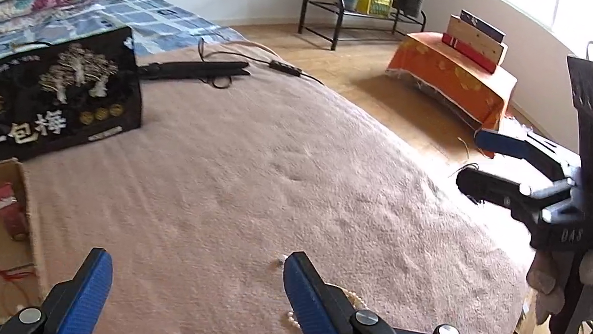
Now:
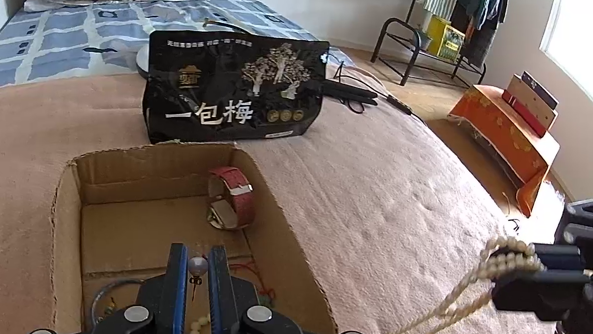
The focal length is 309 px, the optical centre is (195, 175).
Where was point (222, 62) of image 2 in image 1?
[18, 82]
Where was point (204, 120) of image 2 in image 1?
[20, 139]
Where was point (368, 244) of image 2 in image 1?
[184, 237]
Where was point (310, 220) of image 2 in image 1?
[114, 219]
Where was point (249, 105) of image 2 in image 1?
[59, 114]
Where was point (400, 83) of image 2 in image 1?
[330, 48]
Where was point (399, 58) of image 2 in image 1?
[326, 23]
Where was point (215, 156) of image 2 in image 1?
[7, 174]
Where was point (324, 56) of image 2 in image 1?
[128, 42]
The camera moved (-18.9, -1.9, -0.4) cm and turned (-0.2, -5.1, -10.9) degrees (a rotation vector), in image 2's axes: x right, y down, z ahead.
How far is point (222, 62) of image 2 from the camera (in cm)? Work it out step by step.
Same point in image 1: (18, 82)
Lens distortion: too large to triangulate
Depth by eye ~ 33.2 cm
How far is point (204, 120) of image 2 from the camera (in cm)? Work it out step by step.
Same point in image 1: (20, 139)
Lens distortion: too large to triangulate
Depth by eye ~ 36.7 cm
